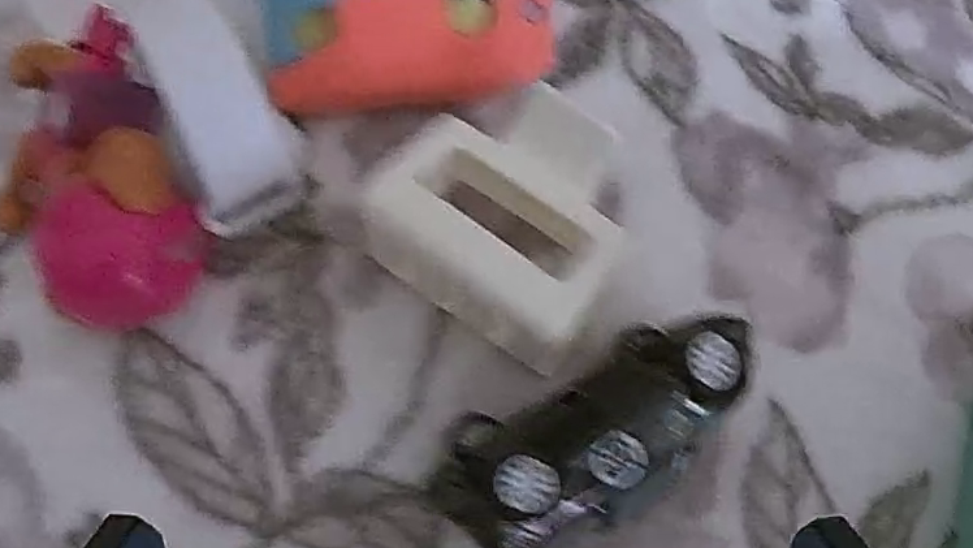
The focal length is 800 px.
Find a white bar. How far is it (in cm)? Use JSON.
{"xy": [223, 107], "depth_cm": 15.2}
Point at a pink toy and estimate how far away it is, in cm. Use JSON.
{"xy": [112, 191], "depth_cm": 15.0}
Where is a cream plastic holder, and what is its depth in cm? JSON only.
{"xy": [496, 224], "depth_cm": 17.2}
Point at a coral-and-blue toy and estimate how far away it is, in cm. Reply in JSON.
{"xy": [411, 16], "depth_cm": 17.8}
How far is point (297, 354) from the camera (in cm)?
17.7
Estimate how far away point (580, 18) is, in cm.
21.0
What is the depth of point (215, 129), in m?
0.153
